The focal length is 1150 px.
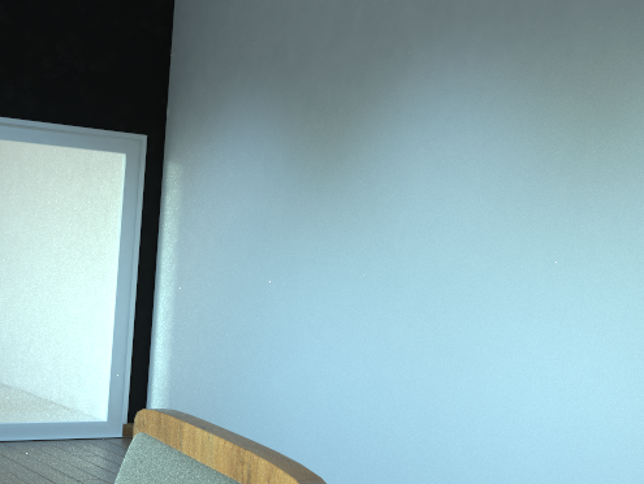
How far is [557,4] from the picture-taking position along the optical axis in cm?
497

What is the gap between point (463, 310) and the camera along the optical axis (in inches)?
212

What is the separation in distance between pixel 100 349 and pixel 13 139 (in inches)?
62.3

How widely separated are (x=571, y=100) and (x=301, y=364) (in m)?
2.48

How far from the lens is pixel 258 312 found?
707 centimetres

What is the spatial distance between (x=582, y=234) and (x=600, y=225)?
0.11m

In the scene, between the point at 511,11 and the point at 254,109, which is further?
the point at 254,109

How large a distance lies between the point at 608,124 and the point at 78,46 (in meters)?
4.56

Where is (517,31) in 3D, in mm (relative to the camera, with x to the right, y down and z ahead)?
(887, -955, 5183)

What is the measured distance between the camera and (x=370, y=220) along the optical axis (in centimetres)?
610

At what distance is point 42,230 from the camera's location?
801 cm

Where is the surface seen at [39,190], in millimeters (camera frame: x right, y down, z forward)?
(-1933, -354, 7989)

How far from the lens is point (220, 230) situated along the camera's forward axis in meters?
7.58

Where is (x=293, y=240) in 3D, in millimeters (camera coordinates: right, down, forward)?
(-166, -12, 6771)

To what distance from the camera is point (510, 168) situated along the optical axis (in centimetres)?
516

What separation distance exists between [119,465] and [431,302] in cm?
260

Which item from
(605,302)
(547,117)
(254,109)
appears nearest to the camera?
(605,302)

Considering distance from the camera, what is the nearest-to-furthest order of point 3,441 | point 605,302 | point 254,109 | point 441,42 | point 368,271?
point 605,302 < point 441,42 < point 368,271 < point 254,109 < point 3,441

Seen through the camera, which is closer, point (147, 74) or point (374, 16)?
point (374, 16)

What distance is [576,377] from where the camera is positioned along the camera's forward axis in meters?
4.73

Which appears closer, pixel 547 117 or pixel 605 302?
pixel 605 302

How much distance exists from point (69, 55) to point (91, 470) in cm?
290

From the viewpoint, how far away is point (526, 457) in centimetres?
495
